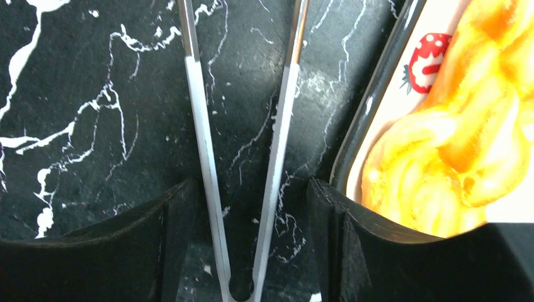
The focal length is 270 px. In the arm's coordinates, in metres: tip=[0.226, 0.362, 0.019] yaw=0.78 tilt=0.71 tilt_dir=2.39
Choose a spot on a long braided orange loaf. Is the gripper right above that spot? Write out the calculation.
Long braided orange loaf: pixel (448, 162)
Where the gripper would land: (252, 182)
Gap right in the picture: about 0.096 m
Gap up in the picture: about 0.016 m
Picture right, in the arm's axes = (cos(yaw), sin(yaw)) = (cos(0.78), sin(0.78)) = (0.711, 0.703)
Picture up, in the arm's axes = (-sin(yaw), cos(yaw)) = (-0.703, 0.711)
Move = gap right * picture right + gap up * picture up = 0.096 * (0.711, 0.703) + 0.016 * (-0.703, 0.711) = (0.057, 0.079) m
New position = tip + move = (0.226, 0.362) + (0.057, 0.079) = (0.283, 0.441) m
Distance to move = sqrt(0.057^2 + 0.079^2) = 0.097 m
Lined up (within 0.02 m)? 0.097 >= 0.02, so no
